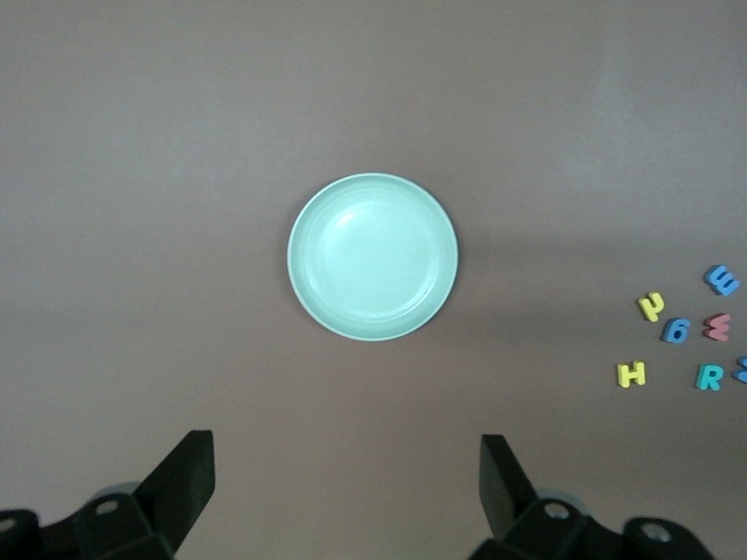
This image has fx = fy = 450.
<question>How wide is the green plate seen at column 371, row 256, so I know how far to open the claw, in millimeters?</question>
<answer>Approx. 201 mm</answer>
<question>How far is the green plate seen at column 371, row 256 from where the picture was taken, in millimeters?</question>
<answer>Approx. 553 mm</answer>
